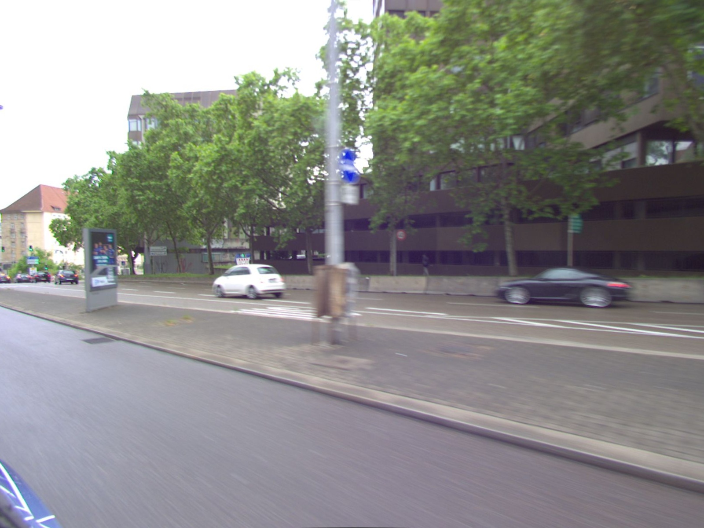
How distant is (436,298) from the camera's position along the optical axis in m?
18.5

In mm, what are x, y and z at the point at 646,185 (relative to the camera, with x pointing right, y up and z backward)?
(15053, 3908, -22217)

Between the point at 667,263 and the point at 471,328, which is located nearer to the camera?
the point at 471,328

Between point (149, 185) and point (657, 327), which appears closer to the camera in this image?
point (657, 327)

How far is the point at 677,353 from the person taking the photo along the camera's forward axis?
5520 mm

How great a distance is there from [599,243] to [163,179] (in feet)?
118

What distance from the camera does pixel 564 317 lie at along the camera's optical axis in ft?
37.2

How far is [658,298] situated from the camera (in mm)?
12663

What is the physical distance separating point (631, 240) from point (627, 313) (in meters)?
12.6

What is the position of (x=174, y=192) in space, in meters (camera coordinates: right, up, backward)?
(-15.53, 6.03, -38.63)

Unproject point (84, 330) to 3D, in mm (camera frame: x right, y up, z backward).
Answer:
(-6543, -1584, -10835)

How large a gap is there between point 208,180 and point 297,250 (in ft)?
52.3

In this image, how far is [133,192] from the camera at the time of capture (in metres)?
38.2

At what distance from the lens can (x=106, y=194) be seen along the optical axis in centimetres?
5205

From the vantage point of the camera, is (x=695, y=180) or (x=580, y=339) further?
(x=695, y=180)

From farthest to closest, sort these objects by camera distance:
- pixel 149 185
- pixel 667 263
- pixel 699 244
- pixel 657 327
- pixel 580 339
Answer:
pixel 149 185 → pixel 667 263 → pixel 699 244 → pixel 657 327 → pixel 580 339

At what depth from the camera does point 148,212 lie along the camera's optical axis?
149ft

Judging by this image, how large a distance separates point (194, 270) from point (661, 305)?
54682 millimetres

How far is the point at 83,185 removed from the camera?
56.5 meters

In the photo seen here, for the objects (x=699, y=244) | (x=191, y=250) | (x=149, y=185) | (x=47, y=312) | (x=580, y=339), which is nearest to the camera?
(x=580, y=339)

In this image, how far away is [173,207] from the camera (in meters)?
43.9

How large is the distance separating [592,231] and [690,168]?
5.16 metres

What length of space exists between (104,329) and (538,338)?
9673mm
